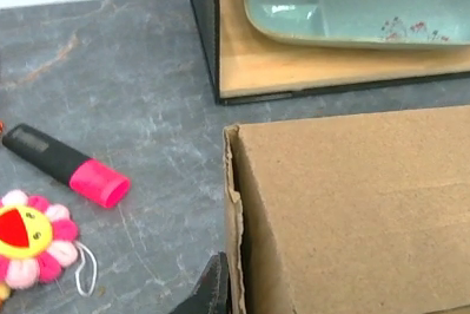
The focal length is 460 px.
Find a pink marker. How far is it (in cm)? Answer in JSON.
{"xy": [78, 171], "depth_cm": 31.7}
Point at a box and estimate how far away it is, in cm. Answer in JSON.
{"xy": [450, 230], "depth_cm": 8.5}
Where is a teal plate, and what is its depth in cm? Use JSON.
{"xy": [313, 0], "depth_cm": 42.7}
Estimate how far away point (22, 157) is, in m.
0.334
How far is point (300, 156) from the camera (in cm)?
10.3
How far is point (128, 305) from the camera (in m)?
0.282
